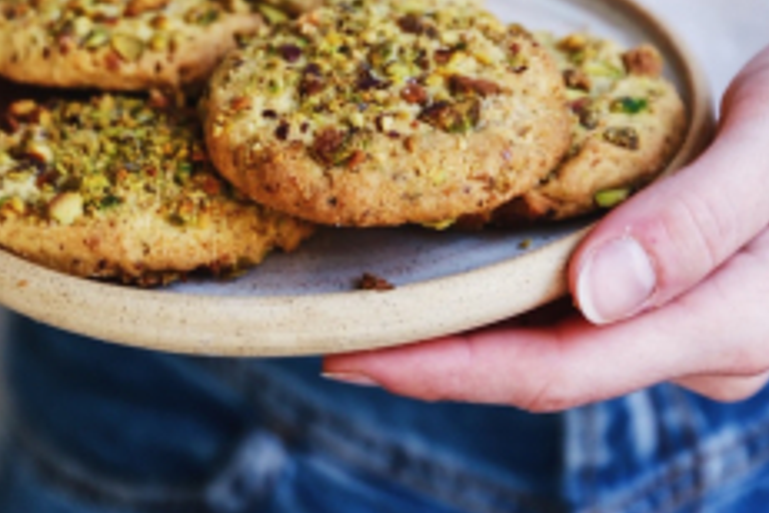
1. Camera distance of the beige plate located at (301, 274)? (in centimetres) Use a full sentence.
The beige plate located at (301, 274) has a depth from the camera of 58 cm.
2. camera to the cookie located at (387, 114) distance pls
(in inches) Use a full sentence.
Measured from the camera, the cookie located at (387, 114) is 23 in away.
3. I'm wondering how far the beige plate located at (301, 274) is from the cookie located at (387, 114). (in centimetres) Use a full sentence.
As the crow flies, the cookie located at (387, 114) to the beige plate located at (301, 274) is 4 cm.
